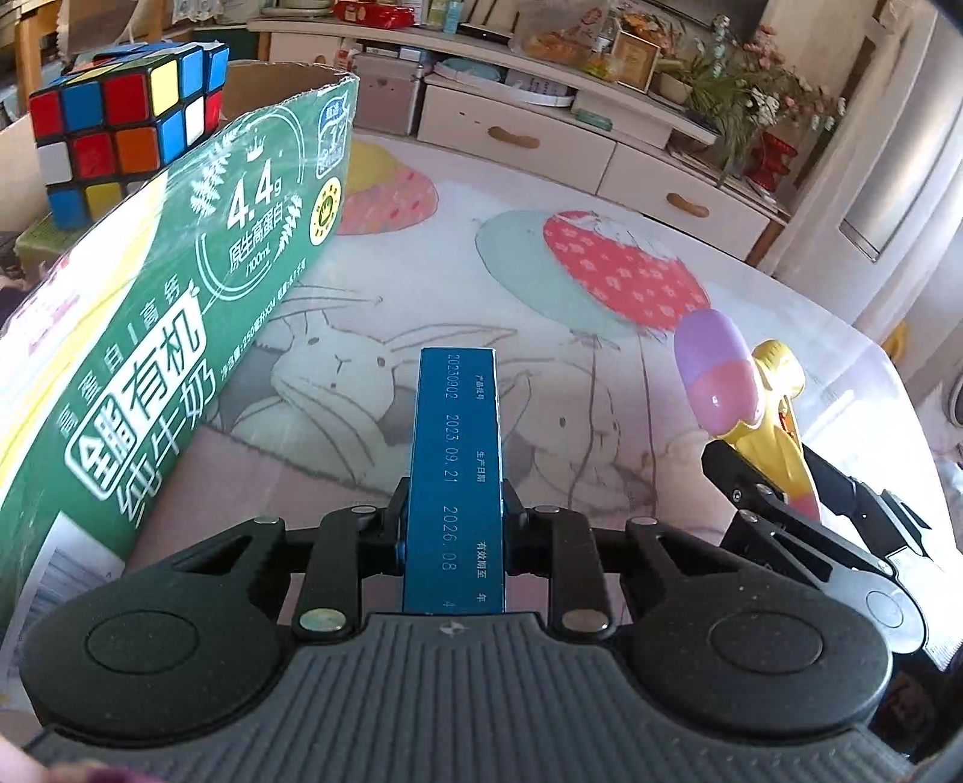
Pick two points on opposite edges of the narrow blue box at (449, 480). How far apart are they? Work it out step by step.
Physical size ≈ 2.4 cm
Endpoints: (409, 481), (503, 479)
Size in pixels = √((503 − 409)² + (481 − 479)²) = 94 px
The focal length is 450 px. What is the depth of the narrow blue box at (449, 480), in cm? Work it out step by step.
Distance from the camera = focal length × physical size ÷ size in pixels = 450 × 2.4 ÷ 94 = 11.5 cm
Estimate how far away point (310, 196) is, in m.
0.184
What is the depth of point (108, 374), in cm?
8.9
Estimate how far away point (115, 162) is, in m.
0.082
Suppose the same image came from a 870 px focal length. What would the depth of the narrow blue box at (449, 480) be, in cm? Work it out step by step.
Distance from the camera = focal length × physical size ÷ size in pixels = 870 × 2.4 ÷ 94 = 22.2 cm
